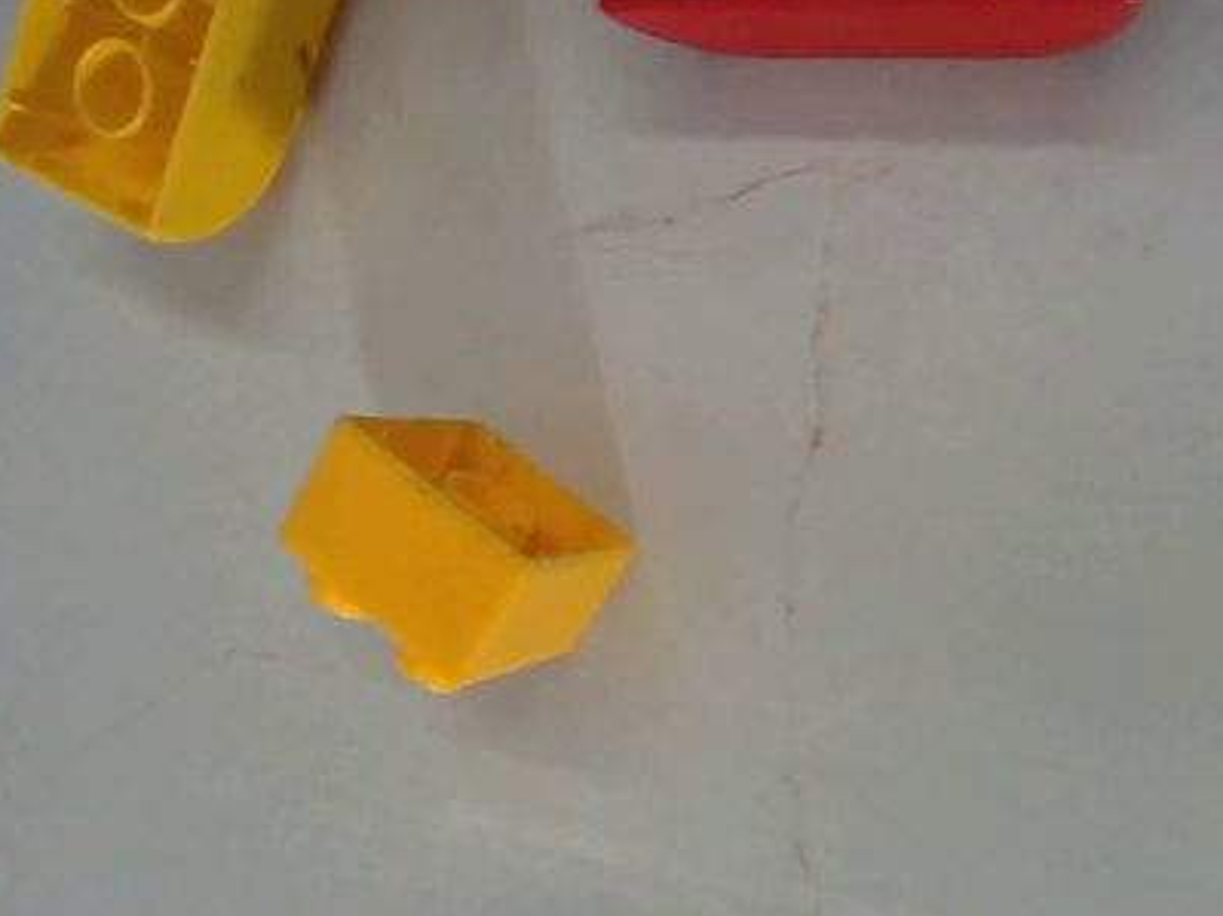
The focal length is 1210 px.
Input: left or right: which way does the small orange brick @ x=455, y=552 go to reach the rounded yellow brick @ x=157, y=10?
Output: left
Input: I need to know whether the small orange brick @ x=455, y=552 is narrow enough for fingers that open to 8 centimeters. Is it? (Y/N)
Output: Y
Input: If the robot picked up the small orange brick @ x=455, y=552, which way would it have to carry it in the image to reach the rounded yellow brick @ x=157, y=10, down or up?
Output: up
